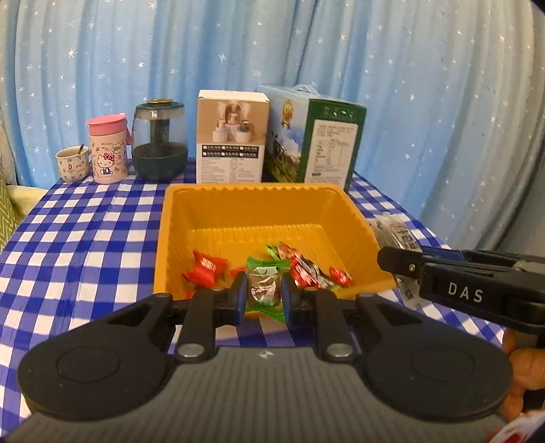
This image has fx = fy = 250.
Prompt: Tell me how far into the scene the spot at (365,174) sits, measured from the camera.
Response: It's about 84.0 cm away.

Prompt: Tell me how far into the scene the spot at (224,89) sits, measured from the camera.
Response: It's about 70.6 cm away.

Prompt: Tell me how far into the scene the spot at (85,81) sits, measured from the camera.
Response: It's about 61.3 cm away.

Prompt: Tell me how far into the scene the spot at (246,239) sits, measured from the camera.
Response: It's about 37.3 cm away.

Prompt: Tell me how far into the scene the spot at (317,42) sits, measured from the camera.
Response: It's about 59.1 cm away.

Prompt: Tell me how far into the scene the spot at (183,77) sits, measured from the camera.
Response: It's about 64.7 cm away.

